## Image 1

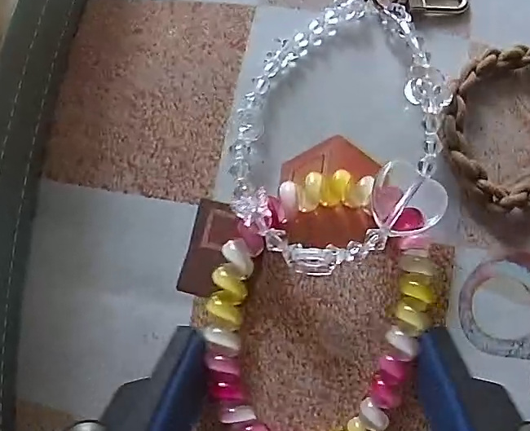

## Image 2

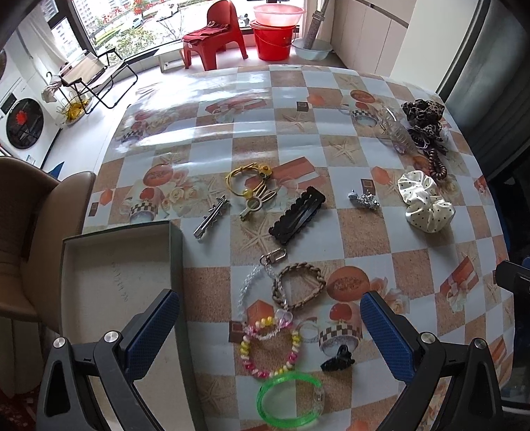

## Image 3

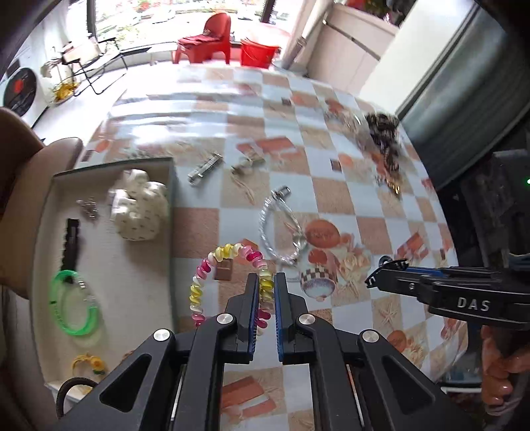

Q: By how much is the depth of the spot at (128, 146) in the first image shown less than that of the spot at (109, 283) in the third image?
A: 3.4 cm
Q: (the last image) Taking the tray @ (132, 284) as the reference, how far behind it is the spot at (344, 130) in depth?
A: 20.2 cm
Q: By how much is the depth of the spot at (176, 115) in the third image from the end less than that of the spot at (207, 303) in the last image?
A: 6.2 cm
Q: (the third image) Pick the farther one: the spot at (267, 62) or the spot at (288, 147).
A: the spot at (267, 62)
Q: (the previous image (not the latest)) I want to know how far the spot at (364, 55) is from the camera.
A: 92.3 cm
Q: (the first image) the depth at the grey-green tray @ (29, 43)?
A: 12.1 cm
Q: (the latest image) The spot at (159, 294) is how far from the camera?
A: 18.8 cm
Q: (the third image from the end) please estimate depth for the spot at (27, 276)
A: 13.5 cm
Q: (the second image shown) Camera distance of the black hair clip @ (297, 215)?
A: 25.4 cm
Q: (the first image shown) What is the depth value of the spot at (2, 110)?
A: 11.4 cm
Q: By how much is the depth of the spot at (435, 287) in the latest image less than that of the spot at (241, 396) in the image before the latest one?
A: 8.8 cm
